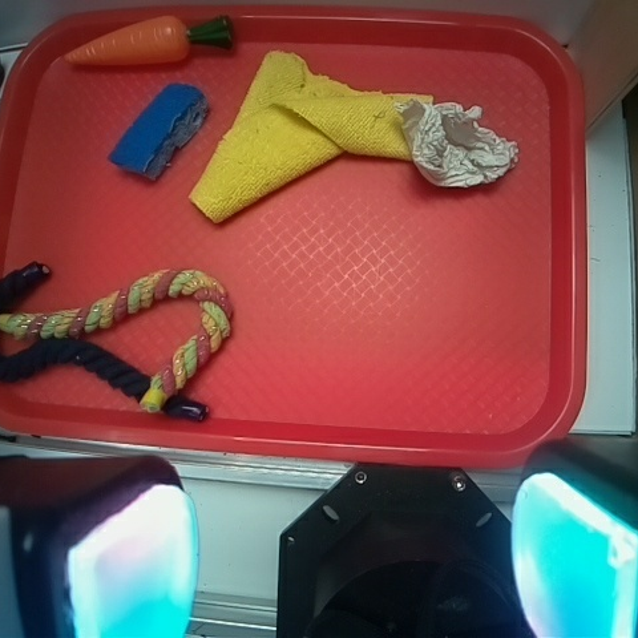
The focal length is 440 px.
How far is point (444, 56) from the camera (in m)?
0.311
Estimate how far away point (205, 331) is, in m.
0.285
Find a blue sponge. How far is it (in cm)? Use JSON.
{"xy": [160, 129], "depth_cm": 28.7}
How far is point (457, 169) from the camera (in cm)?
28.1
